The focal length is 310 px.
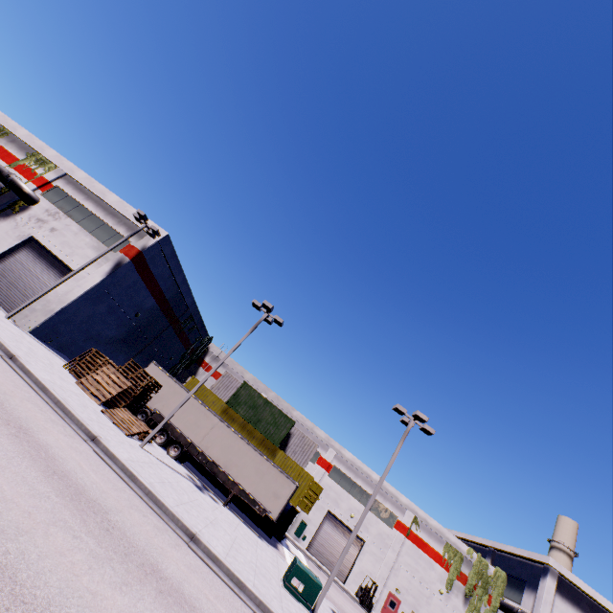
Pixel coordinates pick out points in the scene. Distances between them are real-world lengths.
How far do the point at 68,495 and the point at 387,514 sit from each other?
124 ft

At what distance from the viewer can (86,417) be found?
1248cm

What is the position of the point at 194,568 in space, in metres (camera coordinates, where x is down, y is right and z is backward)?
(7.43, -3.17, -8.70)

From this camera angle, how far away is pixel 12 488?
5.68m

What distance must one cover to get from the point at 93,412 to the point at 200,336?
25.7 metres

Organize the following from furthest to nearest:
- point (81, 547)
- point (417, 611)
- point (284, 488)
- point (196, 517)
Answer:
point (417, 611) → point (284, 488) → point (196, 517) → point (81, 547)

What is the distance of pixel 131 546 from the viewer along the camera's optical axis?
7.12m

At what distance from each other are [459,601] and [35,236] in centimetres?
5216

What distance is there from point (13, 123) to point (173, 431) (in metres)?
31.6

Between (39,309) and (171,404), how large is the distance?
1094cm

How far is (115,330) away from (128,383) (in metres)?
10.1

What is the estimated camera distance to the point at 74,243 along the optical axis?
74.4ft

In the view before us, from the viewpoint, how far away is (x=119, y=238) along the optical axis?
77.3 ft

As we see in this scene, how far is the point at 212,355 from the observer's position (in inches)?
1662

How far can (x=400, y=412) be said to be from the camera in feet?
57.5

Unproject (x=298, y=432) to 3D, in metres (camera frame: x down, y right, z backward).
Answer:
(12.66, -0.82, -30.81)

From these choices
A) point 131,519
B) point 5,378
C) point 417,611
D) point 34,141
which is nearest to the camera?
point 131,519

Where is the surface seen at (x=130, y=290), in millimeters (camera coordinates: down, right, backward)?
(-1259, -14004, -24422)

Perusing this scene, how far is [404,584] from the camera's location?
32.5 metres

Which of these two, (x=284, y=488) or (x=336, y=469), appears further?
(x=336, y=469)

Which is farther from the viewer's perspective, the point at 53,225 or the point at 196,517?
the point at 53,225

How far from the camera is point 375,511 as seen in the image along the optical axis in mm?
35562

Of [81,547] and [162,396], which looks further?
[162,396]
